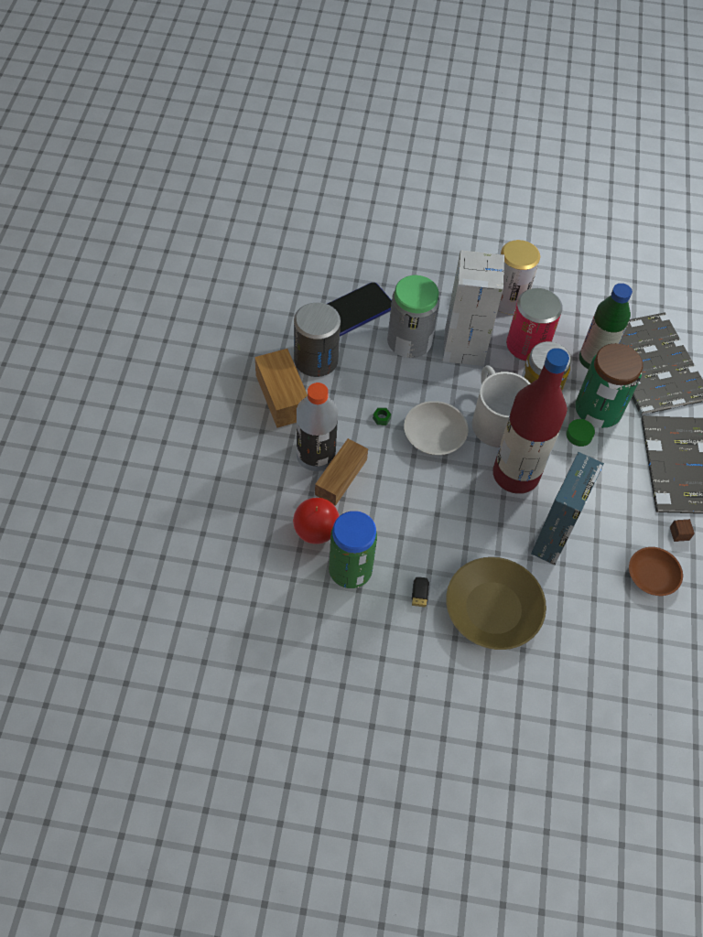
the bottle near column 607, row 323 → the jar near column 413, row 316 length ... 0.31 metres
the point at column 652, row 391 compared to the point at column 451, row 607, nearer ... The point at column 451, row 607
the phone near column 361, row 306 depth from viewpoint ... 1.77 metres
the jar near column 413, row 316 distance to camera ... 1.63 metres
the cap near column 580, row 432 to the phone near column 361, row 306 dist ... 0.43 metres
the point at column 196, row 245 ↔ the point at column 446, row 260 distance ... 0.45 metres
